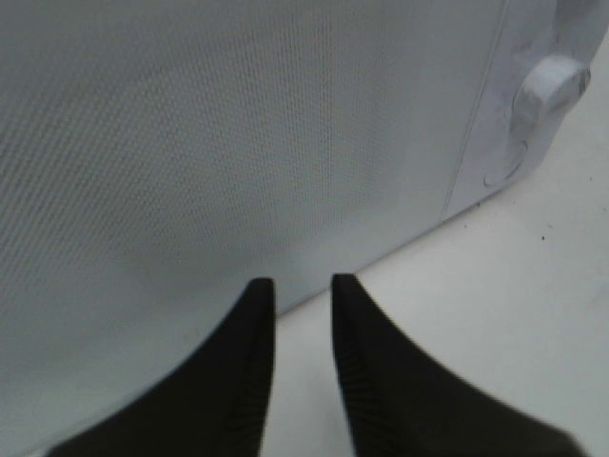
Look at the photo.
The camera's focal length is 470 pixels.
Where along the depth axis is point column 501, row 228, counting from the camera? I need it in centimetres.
32.7 cm.
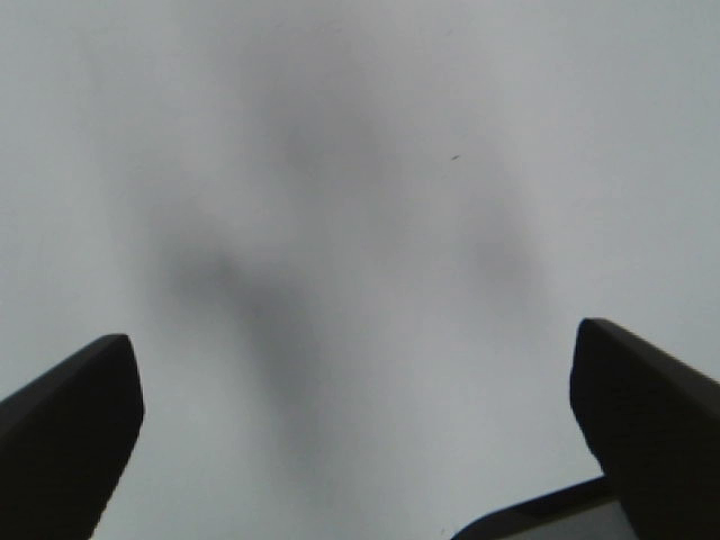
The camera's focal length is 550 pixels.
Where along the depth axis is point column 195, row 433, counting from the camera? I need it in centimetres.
22.9 cm.
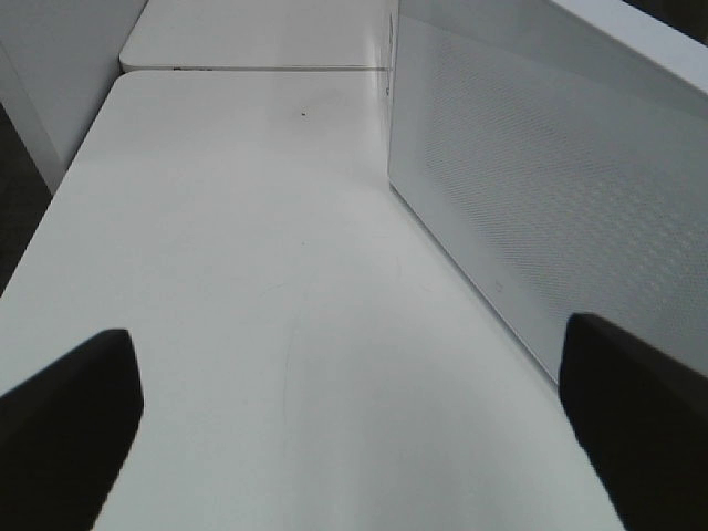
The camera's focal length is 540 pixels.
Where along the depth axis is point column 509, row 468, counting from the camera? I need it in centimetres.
36.7 cm.
